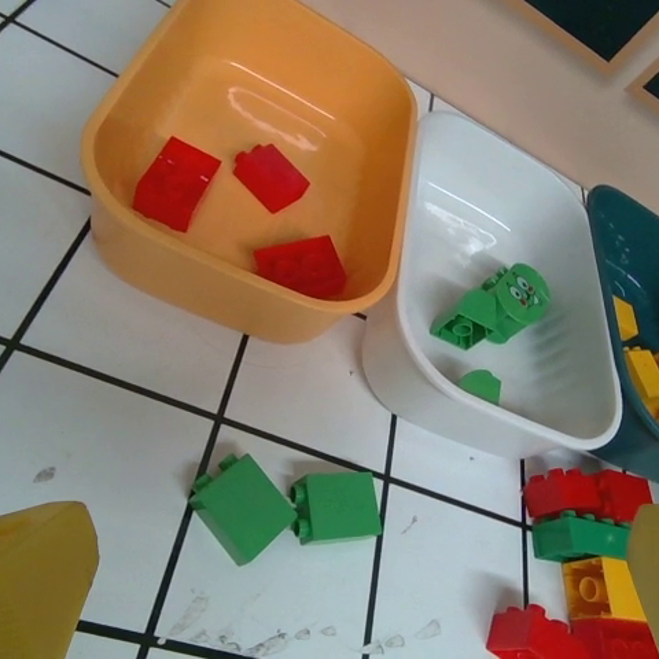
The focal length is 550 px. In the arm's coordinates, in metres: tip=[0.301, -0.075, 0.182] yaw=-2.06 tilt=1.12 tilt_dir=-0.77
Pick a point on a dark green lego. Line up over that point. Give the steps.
Dark green lego: at (239, 504)
Going straight down, the gripper lands at: (153, 621)
Offset right in the picture ≈ 0.026 m
Offset up in the picture ≈ 0.047 m
Picture right, in the arm's axes = (cos(yaw), sin(yaw)) = (cos(-2.06), sin(-2.06)) = (-0.470, -0.883)
Picture up, in the arm's axes = (-sin(yaw), cos(yaw)) = (0.883, -0.470)
Move = offset right × picture right + offset up × picture up = 0.026 × (-0.470, -0.883) + 0.047 × (0.883, -0.470) = (0.029, -0.045) m
New position = tip + move = (0.301, -0.075) + (0.029, -0.045) = (0.330, -0.120) m
Length of the move = √(0.029² + (-0.045)²) = 0.054 m
Lined up to begin with (within 0.02 m)? 0.054 ≥ 0.02, so no
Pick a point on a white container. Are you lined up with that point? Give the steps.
White container: at (489, 209)
Going straight down, the gripper lands at: (153, 621)
Offset right in the picture ≈ 0.209 m
Offset up in the picture ≈ 0.316 m
Picture right, in the arm's axes = (cos(yaw), sin(yaw)) = (cos(-2.06), sin(-2.06)) = (-0.470, -0.883)
Picture up, in the arm's axes = (-sin(yaw), cos(yaw)) = (0.883, -0.470)
Move = offset right × picture right + offset up × picture up = 0.209 × (-0.470, -0.883) + 0.316 × (0.883, -0.470) = (0.181, -0.333) m
New position = tip + move = (0.301, -0.075) + (0.181, -0.333) = (0.482, -0.408) m
Length of the move = √(0.181² + (-0.333)²) = 0.379 m
Lined up (within 0.02 m)? 0.379 ≥ 0.02, so no
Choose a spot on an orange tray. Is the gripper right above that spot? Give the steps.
Orange tray: at (229, 76)
Going straight down, the gripper lands at: (153, 621)
Offset right in the picture ≈ -0.019 m, after correcting for the viewing angle (in raw pixels, the point is right of the landing spot)
Offset up in the picture ≈ 0.349 m
Picture right, in the arm's axes = (cos(yaw), sin(yaw)) = (cos(-2.06), sin(-2.06)) = (-0.470, -0.883)
Picture up, in the arm's axes = (-sin(yaw), cos(yaw)) = (0.883, -0.470)
Move = offset right × picture right + offset up × picture up = -0.019 × (-0.470, -0.883) + 0.349 × (0.883, -0.470) = (0.317, -0.147) m
New position = tip + move = (0.301, -0.075) + (0.317, -0.147) = (0.618, -0.222) m
Length of the move = √(0.317² + (-0.147)²) = 0.349 m
Lined up (within 0.02 m)? 0.349 ≥ 0.02, so no
